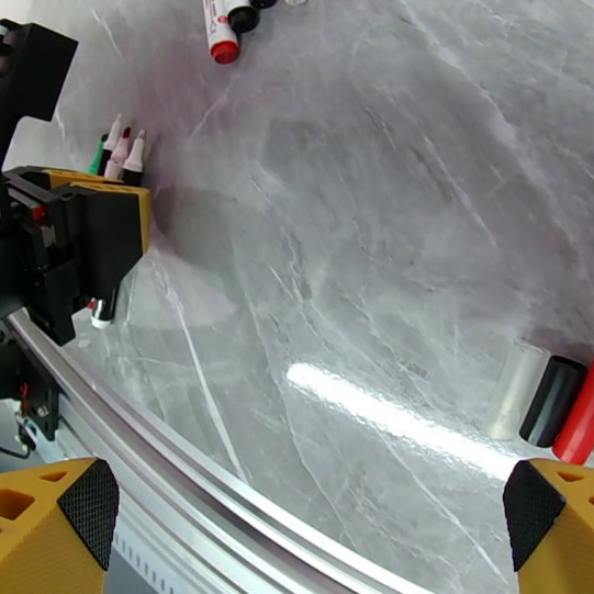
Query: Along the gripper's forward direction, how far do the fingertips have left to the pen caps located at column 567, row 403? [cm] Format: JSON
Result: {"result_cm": 4.1}
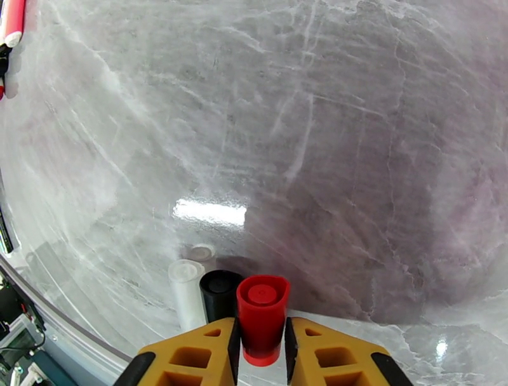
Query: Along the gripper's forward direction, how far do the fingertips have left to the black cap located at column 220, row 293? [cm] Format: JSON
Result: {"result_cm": 0.7}
